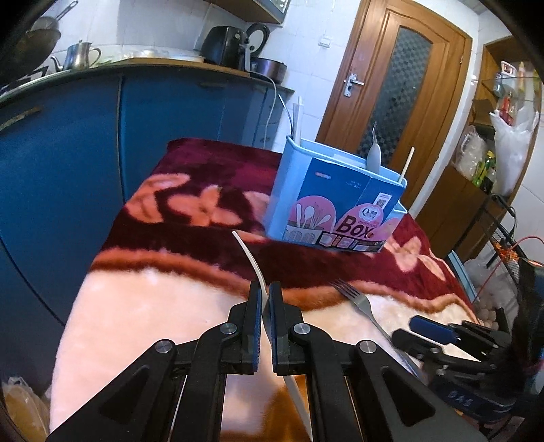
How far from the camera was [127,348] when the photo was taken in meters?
0.112

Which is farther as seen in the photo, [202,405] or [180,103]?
[180,103]

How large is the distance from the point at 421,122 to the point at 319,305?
1.508m

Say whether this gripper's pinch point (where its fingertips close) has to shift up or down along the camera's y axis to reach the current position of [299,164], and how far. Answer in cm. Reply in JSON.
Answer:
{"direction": "up", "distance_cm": 10.1}

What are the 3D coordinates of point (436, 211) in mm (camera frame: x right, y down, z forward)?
(1039, -129, 973)

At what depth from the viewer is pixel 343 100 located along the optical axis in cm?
113.1

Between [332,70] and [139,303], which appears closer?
[139,303]

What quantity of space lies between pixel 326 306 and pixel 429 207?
1.366 metres

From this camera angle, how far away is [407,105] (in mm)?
969

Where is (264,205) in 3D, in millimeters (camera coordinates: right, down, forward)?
(-4, -40, 301)

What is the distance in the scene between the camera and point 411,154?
254 millimetres

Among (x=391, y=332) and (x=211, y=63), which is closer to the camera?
(x=391, y=332)

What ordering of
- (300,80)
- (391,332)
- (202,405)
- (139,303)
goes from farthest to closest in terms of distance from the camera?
(300,80) → (391,332) → (139,303) → (202,405)

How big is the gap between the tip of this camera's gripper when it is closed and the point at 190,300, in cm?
7.5

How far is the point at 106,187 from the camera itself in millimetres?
423

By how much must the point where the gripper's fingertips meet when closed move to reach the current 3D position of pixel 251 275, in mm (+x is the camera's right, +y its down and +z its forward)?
(-15, 6, 68)

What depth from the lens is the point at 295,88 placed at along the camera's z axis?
121.8 centimetres

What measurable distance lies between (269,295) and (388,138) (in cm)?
149.1

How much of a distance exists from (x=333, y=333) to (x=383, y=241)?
179mm

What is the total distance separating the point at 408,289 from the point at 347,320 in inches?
5.22

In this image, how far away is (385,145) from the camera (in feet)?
3.892

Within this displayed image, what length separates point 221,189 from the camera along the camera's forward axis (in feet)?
1.001

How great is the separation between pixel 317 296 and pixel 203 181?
237mm

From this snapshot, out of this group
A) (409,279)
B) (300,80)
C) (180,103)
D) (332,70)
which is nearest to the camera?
(409,279)

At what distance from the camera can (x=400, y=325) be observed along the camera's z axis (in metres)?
0.187

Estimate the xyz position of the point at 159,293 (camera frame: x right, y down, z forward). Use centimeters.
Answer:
(-9.2, 5.2, 15.7)

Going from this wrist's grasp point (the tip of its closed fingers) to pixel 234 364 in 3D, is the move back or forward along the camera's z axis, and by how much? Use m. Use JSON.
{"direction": "back", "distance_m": 0.065}
